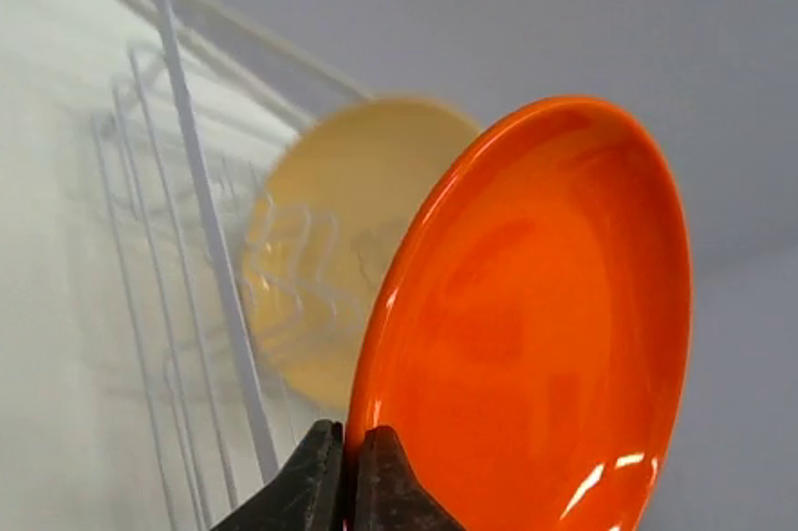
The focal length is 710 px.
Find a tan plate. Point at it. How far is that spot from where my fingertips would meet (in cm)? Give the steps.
Where the fingertips would meet: pixel (356, 430), depth ≈ 14.9 cm
Tan plate: pixel (336, 206), depth ≈ 45.4 cm
Forward = object depth - fingertip depth = 45.4 - 14.9 = 30.5 cm
Right of the fingertips ≈ -2.5 cm
Down from the fingertips ≈ -11.0 cm
Total distance = √(forward² + right² + down²) = √(30.5² + (-2.5)² + (-11.0)²) = 32.5 cm
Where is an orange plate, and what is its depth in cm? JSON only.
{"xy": [526, 353], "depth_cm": 20.7}
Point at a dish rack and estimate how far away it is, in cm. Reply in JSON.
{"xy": [208, 103], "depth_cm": 54.8}
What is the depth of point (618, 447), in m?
0.237
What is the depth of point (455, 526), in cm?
8.9
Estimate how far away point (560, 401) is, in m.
0.221
